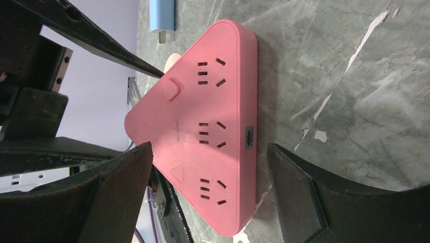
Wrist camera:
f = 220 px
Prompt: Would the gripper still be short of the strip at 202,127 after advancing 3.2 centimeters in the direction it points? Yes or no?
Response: no

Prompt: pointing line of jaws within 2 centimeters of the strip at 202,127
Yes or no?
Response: yes

